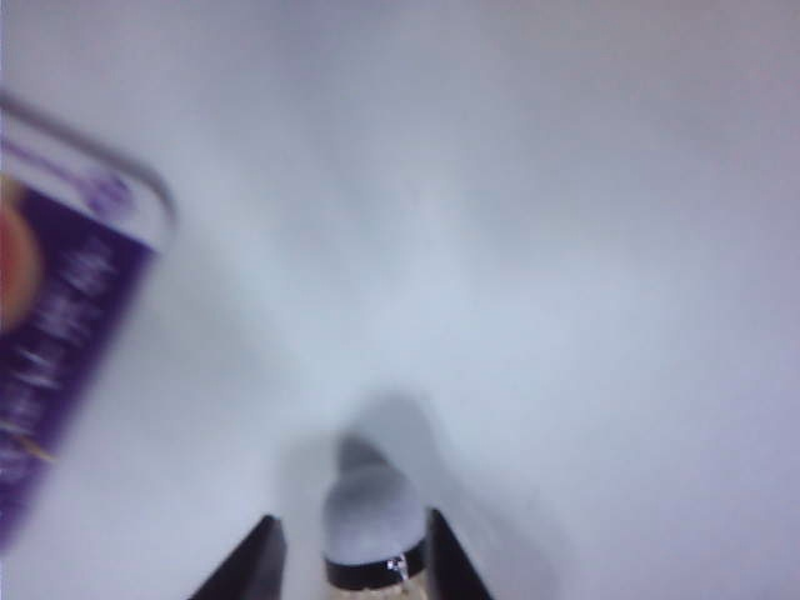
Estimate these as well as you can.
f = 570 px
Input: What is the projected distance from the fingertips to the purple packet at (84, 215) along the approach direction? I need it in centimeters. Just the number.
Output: 6.5
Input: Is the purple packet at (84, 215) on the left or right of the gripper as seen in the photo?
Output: left
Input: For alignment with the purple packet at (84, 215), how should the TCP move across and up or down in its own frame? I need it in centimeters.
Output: left: 7.0, up: 3.0
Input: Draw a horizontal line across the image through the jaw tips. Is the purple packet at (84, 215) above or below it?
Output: above
